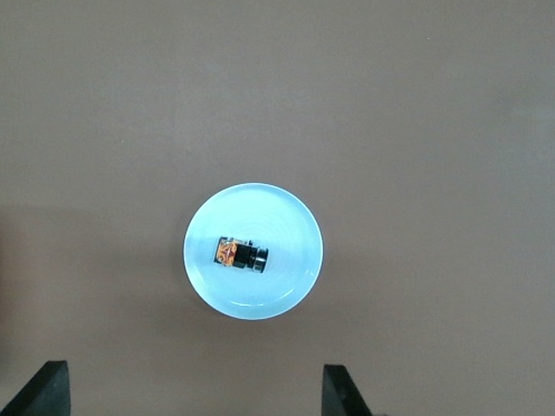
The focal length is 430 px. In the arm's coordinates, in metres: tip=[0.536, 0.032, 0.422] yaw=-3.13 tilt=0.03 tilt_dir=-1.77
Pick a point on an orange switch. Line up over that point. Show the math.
Orange switch: pixel (242, 255)
Going straight down, the gripper lands at: (215, 236)
Offset right in the picture: about 0.036 m
Offset up in the picture: about -0.021 m
Picture right, in the arm's axes = (cos(yaw), sin(yaw)) = (cos(-3.13), sin(-3.13)) = (-1.000, -0.012)
Picture up, in the arm's axes = (-sin(yaw), cos(yaw)) = (0.012, -1.000)
Move = offset right * picture right + offset up * picture up = 0.036 * (-1.000, -0.012) + (-0.021) * (0.012, -1.000) = (-0.036, 0.021) m
New position = tip + move = (0.536, 0.032) + (-0.036, 0.021) = (0.500, 0.053) m
Length of the move = sqrt((-0.036)^2 + 0.021^2) = 0.042 m
Lined up already (within 0.02 m)? 0.042 >= 0.02, so no
